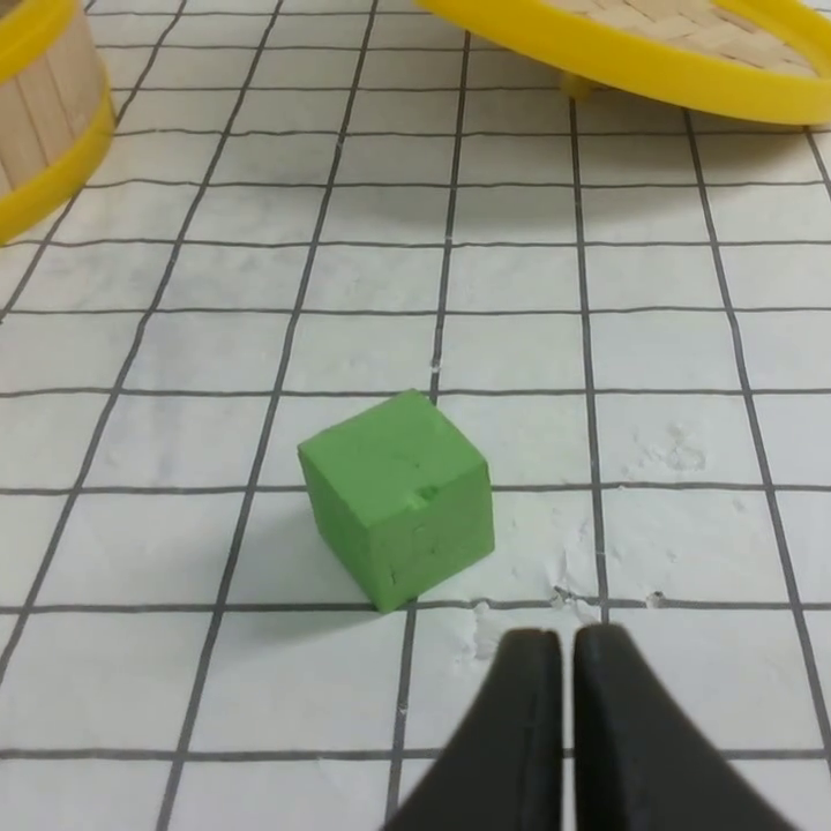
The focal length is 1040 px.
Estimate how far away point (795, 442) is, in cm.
30.3
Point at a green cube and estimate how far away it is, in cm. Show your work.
Pixel: (392, 465)
Edges: (359, 414), (446, 579)
Span in the image = √((446 − 359)² + (579 − 414)²) = 187 px
Actual span ≈ 4.7 cm
Depth = focal length × actual span / span in the image = 1040 × 4.7 / 187 = 26.1 cm
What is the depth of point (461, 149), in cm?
43.0
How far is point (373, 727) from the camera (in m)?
0.238
